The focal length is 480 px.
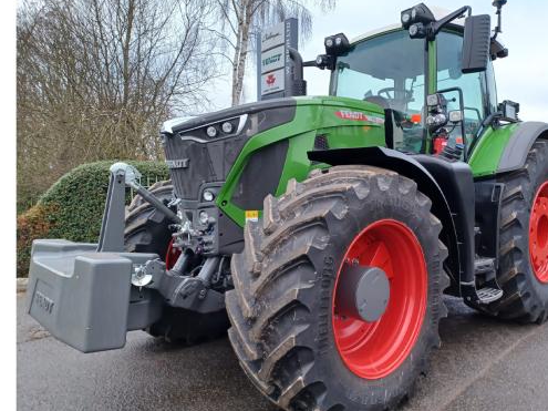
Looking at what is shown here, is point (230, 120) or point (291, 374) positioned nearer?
point (291, 374)

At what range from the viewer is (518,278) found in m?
3.64

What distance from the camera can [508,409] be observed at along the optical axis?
8.35ft

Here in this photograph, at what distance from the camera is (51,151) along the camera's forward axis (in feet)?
30.4

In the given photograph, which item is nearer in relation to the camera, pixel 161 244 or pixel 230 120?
pixel 230 120

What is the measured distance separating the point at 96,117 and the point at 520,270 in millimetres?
9102

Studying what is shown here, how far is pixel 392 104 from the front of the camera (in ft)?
12.2

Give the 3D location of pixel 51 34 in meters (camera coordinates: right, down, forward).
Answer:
(-4.81, -3.70, 10.79)

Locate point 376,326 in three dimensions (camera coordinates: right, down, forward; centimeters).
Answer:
(60, 70, 275)

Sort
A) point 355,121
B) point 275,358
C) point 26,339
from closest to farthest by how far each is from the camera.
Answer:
point 275,358 < point 355,121 < point 26,339

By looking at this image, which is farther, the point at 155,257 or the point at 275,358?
the point at 155,257

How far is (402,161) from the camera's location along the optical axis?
9.03 feet

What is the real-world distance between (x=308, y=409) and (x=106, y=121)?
9.27 metres

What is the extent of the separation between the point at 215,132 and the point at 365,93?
1.64 metres

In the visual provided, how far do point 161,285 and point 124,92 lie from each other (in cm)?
1008

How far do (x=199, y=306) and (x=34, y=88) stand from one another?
30.9 ft

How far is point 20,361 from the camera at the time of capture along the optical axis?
3.73 meters

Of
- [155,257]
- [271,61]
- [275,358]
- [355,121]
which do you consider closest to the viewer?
[275,358]

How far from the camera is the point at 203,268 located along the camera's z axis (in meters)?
2.79

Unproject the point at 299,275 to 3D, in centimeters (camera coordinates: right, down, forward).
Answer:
(11, 31, 210)

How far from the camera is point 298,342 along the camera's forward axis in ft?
6.71

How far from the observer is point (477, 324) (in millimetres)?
4118

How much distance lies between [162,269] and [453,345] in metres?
2.37
